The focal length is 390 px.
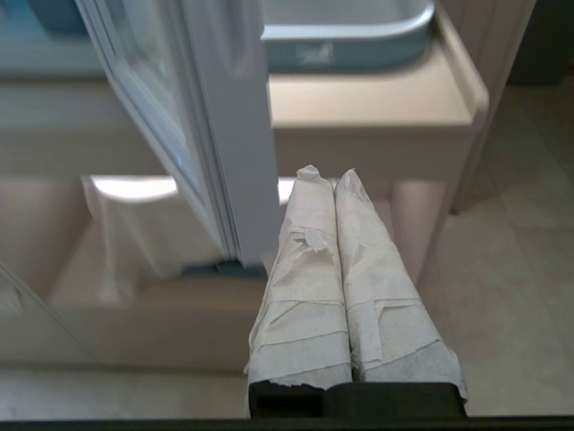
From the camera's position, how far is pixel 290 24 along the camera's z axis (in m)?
0.700

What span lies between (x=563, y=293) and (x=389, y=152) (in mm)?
1164

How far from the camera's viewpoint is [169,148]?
0.379 metres

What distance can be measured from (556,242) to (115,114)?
5.010ft

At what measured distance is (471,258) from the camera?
1400 mm

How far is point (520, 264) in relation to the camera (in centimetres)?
137.6

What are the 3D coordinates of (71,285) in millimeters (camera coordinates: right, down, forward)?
(-513, 167, 957)

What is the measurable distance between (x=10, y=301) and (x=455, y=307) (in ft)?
4.094

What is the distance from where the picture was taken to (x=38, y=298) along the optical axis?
0.909 meters

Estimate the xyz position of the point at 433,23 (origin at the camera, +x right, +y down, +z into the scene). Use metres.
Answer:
(0.233, -0.304, 0.621)

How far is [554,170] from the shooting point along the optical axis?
1.646m

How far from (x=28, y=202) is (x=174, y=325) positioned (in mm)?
419

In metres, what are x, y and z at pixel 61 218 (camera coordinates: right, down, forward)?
(-0.545, 0.007, 0.970)

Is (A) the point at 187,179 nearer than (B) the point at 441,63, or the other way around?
(A) the point at 187,179

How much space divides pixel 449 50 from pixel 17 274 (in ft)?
3.029

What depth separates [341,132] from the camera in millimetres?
503

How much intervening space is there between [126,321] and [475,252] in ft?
3.825

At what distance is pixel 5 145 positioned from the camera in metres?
0.558

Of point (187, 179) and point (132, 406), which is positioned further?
point (132, 406)

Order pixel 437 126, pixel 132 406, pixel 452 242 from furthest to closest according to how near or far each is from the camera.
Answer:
pixel 452 242 → pixel 132 406 → pixel 437 126

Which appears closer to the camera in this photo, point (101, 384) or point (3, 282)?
point (3, 282)

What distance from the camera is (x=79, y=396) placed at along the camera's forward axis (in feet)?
3.852

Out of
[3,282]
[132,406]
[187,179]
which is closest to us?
[187,179]
